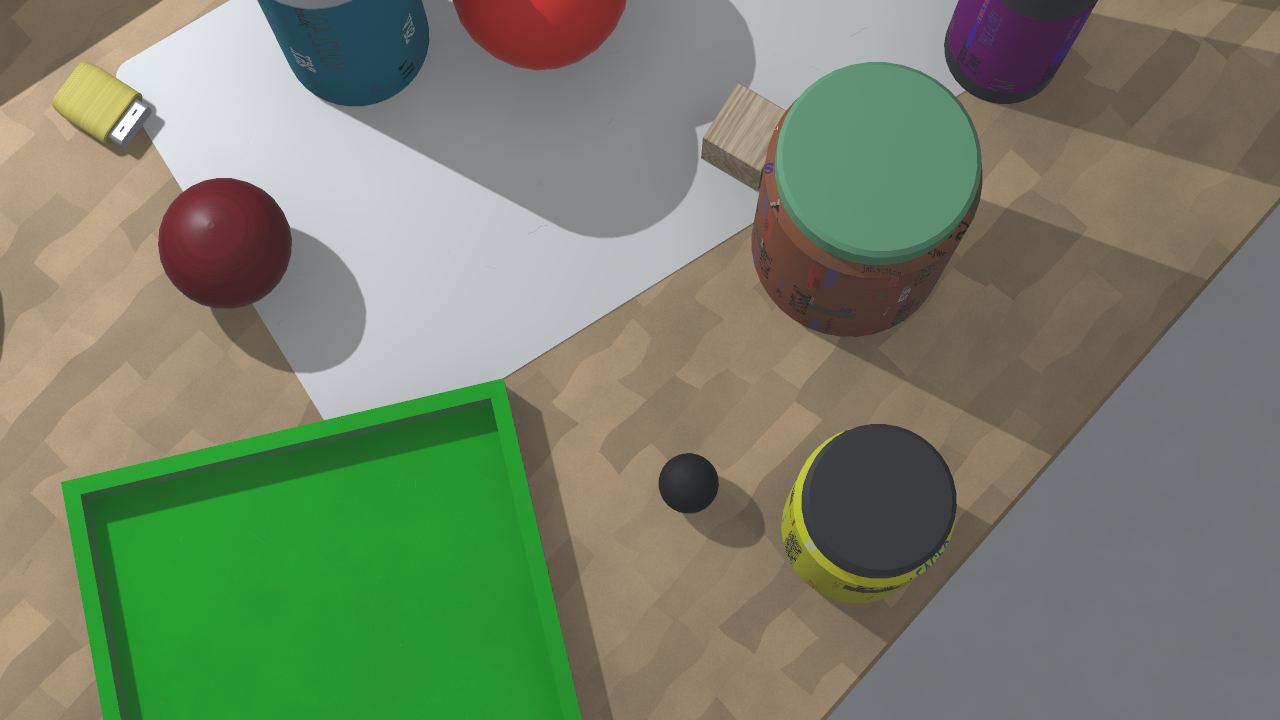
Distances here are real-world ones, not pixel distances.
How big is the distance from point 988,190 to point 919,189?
5.62 inches

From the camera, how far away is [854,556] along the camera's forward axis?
0.744 m

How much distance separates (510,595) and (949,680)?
3.241 ft

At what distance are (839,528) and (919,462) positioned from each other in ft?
0.133

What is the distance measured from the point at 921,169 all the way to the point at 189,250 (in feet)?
1.005

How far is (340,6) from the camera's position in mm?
771

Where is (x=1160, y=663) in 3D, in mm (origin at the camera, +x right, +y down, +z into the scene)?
(468, 273, 1748)

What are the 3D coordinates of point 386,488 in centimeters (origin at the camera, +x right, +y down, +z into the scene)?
(-11.0, 5.6, 84.4)

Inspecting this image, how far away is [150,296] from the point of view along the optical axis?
2.841 feet

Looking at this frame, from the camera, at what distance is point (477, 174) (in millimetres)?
877

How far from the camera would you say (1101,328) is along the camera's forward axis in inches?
33.92

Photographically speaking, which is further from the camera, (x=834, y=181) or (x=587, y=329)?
(x=587, y=329)

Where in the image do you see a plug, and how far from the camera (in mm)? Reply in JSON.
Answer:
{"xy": [101, 105], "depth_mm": 871}

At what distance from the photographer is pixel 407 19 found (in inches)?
32.65

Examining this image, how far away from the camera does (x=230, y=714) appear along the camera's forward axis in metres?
0.824

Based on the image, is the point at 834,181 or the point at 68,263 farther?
the point at 68,263

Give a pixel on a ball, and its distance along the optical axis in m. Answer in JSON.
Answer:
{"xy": [224, 243], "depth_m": 0.813}

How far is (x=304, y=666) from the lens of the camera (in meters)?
0.828
